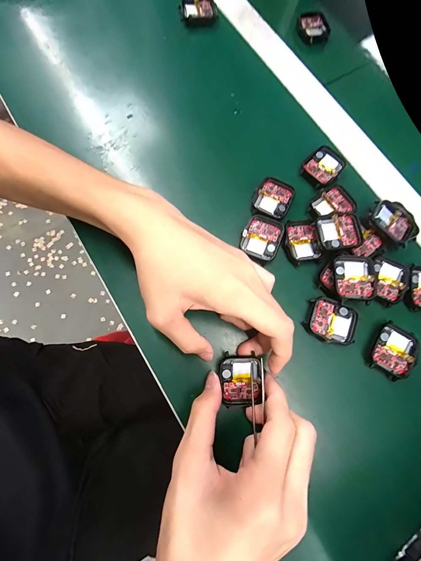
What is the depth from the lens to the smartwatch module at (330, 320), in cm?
24.2
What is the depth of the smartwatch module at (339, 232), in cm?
25.4
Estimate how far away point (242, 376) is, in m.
0.219
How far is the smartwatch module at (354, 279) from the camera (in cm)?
24.4
